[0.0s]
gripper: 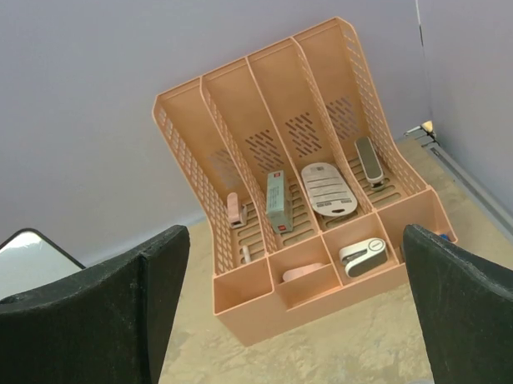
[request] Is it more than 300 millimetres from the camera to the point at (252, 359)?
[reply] Yes.
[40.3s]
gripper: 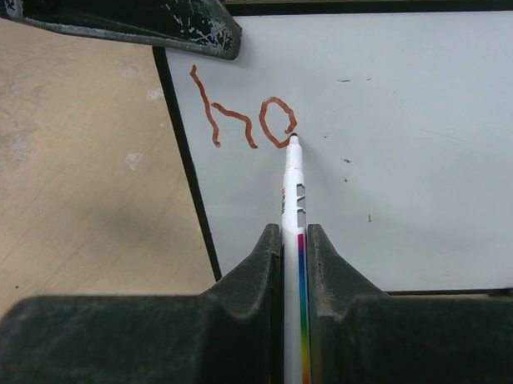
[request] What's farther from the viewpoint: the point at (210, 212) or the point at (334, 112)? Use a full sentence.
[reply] Between the point at (210, 212) and the point at (334, 112), the object deeper in the scene is the point at (210, 212).
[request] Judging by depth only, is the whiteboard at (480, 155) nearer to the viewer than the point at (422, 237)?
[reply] Yes.
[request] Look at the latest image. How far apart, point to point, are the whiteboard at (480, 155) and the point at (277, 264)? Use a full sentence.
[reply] A string stretched from the whiteboard at (480, 155) to the point at (277, 264) would measure 156 millimetres.
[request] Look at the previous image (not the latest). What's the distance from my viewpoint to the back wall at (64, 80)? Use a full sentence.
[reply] The range from the camera to the back wall at (64, 80) is 625 millimetres.
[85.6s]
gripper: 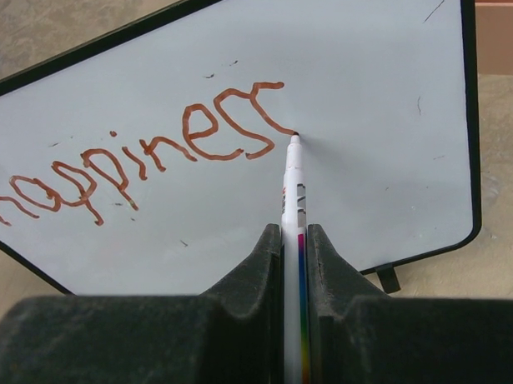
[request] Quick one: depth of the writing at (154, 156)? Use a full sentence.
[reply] The writing at (154, 156) has a depth from the camera of 203 millimetres.
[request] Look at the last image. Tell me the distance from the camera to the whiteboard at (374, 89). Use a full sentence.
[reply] The range from the camera to the whiteboard at (374, 89) is 170 millimetres.
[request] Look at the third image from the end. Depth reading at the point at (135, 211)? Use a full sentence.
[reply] The z-distance from the camera to the point at (135, 211) is 785 millimetres.
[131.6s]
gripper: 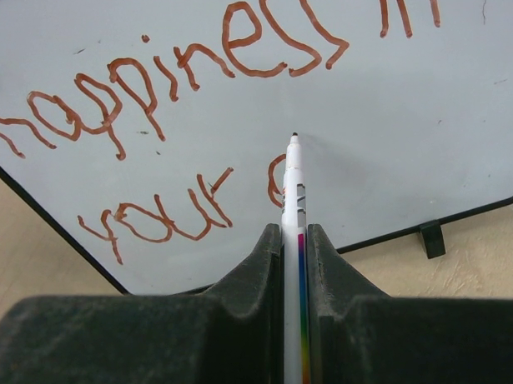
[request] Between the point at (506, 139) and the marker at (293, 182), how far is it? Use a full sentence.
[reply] A straight line from the marker at (293, 182) to the point at (506, 139) would be 129 millimetres long.
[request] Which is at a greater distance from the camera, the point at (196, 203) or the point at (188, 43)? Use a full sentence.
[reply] Looking at the point at (196, 203) and the point at (188, 43), the one further back is the point at (196, 203).
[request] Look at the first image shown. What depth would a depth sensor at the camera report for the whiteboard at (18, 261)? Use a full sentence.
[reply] From where the picture was taken, the whiteboard at (18, 261) is about 596 millimetres away.
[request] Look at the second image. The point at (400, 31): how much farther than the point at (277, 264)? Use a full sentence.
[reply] The range offset of the point at (400, 31) beyond the point at (277, 264) is 55 millimetres.
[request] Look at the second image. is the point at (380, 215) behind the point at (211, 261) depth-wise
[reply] No.
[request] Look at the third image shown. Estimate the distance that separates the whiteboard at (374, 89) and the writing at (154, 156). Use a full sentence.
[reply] The distance from the whiteboard at (374, 89) to the writing at (154, 156) is 120 millimetres.
